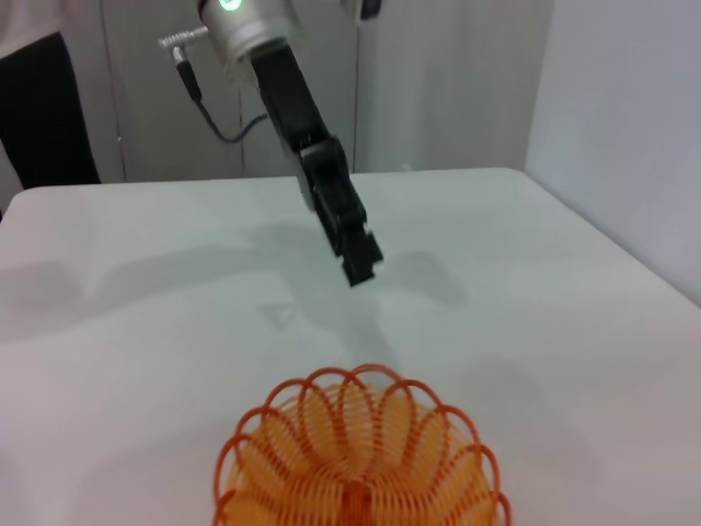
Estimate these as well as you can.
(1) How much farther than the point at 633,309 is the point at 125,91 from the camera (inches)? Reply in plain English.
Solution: Around 26.6in deeper.
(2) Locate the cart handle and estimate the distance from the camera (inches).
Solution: I'd need a view that shows the cart handle, and this one doesn't.
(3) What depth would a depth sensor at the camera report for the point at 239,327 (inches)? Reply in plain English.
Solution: The camera is 20.3in from the point at 239,327.
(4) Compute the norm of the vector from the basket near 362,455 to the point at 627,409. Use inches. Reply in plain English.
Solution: roughly 8.2in
